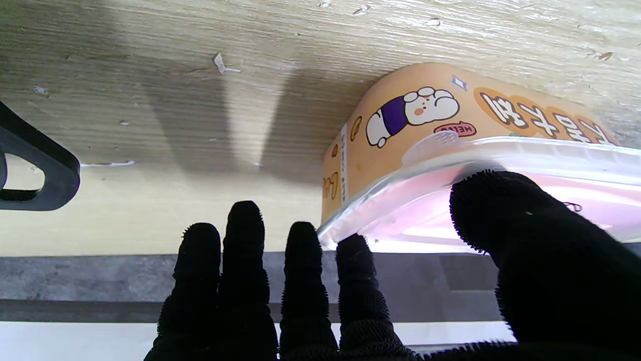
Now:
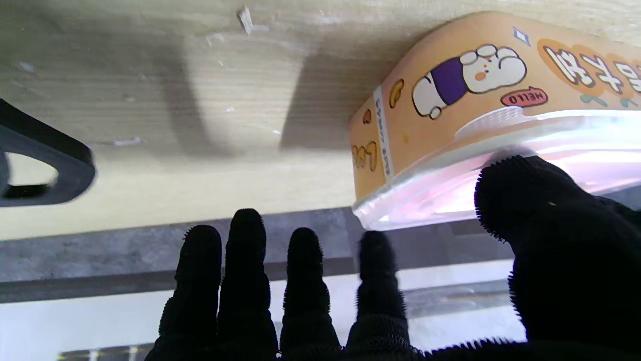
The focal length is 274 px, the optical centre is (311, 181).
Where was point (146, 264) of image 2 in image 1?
[132, 294]
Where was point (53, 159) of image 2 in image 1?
[43, 162]
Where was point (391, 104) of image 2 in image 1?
[352, 137]
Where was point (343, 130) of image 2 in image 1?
[318, 167]
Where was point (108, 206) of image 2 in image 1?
[102, 228]
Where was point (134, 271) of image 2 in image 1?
[118, 299]
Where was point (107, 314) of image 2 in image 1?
[83, 342]
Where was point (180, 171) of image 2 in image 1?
[170, 197]
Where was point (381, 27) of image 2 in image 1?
[336, 75]
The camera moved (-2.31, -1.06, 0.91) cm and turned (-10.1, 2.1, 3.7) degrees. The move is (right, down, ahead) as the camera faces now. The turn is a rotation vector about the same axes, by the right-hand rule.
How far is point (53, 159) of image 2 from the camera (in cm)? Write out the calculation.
In image 1: (43, 162)
Lens distortion: small
Corrected for the turn = (43, 162) rotated by (10.1, -2.1, -3.7) degrees = (14, 130)
Shift in x = 14 − 53 = -39 px
Pixels from centre = 14 − 311 = -297 px
Depth = (focal length × move right − pixels from centre × move ahead) / shift = (274 × (-2.31) − (-297) × 0.91) / (-39) = (-632.94 − (-270.27)) / (-39) = -362.67 / (-39) = 9.3 cm
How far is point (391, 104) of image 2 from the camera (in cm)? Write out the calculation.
In image 1: (352, 137)
Lens distortion: small
Corrected for the turn = (352, 137) rotated by (10.1, -2.1, -3.7) degrees = (339, 83)
Shift in x = 339 − 391 = -52 px
Pixels from centre = 339 − 311 = 28 px
Depth = (focal length × move right − pixels from centre × move ahead) / shift = (274 × (-2.31) − 28 × 0.91) / (-52) = (-632.94 − 25.48) / (-52) = -658.42 / (-52) = 12.7 cm
